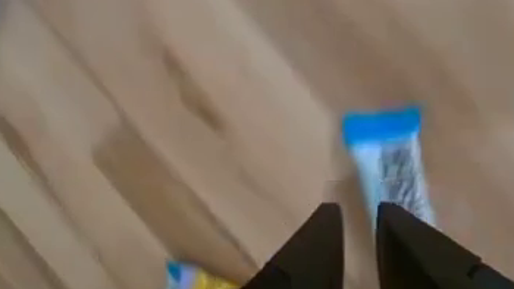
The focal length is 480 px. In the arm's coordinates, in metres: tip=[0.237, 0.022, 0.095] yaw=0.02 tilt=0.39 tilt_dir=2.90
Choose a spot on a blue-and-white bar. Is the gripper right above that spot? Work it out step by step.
Blue-and-white bar: pixel (386, 165)
Where the gripper would land: (435, 126)
Error right in the image: about -0.017 m
Error up in the image: about -0.016 m
Image right, in the arm's axes = (cos(yaw), sin(yaw)) = (cos(0.02), sin(0.02)) = (1.000, 0.020)
Image up, in the arm's axes = (-sin(yaw), cos(yaw)) = (-0.020, 1.000)
Move = error right * image right + error up * image up = -0.017 * (1.000, 0.020) + (-0.016) * (-0.020, 1.000) = (-0.017, -0.016) m
Target = tip + move = (0.237, 0.022) + (-0.017, -0.016) = (0.220, 0.006) m
Length of the move = sqrt((-0.017)^2 + (-0.016)^2) = 0.023 m
Lined up (within 0.02 m)? 0.023 >= 0.02, so no
